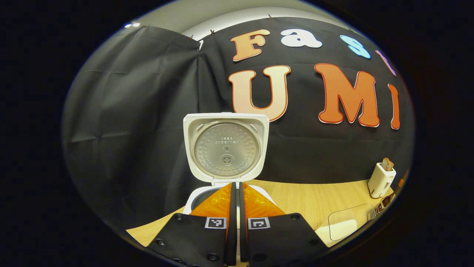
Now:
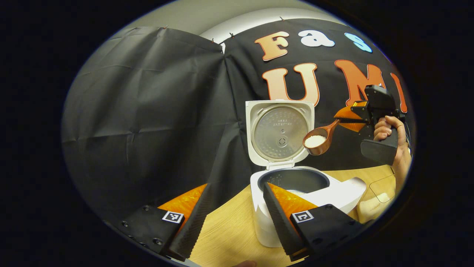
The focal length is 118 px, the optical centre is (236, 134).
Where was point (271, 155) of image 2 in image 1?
[216, 172]
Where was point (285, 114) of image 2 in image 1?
[230, 131]
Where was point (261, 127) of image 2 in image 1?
[201, 144]
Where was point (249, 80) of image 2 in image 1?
[216, 81]
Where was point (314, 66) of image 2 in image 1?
[287, 69]
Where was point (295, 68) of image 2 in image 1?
[265, 71]
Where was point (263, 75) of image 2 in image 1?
[230, 78]
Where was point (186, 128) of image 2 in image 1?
[145, 133]
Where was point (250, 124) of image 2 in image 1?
[189, 140]
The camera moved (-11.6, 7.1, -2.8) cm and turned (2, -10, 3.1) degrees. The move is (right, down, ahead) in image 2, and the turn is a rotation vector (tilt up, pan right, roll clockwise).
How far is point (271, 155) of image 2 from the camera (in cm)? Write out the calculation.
Match in image 1: (216, 172)
Lens distortion: too large to triangulate
Depth by eye ≈ 38.6 cm
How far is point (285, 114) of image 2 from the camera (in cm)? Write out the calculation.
Match in image 1: (230, 131)
Lens distortion: too large to triangulate
Depth by eye ≈ 34.5 cm
